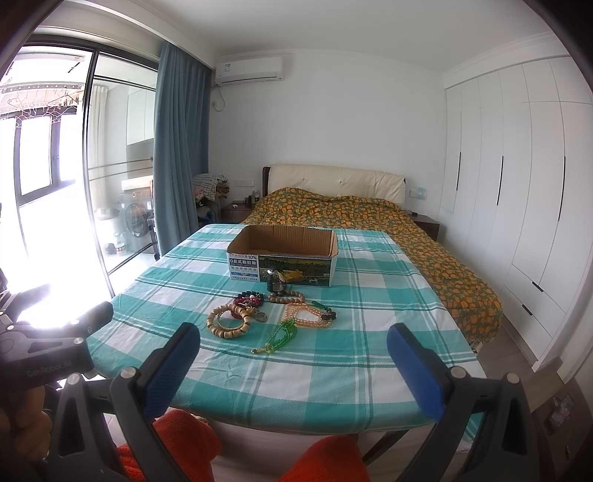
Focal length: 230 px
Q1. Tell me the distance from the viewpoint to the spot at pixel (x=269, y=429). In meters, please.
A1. 0.27

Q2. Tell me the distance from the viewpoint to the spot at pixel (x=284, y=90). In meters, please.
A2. 2.28

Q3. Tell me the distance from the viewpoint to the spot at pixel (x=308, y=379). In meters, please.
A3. 0.33

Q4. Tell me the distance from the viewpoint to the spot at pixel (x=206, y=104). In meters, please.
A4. 2.34

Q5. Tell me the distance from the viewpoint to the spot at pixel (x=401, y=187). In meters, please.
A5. 2.49

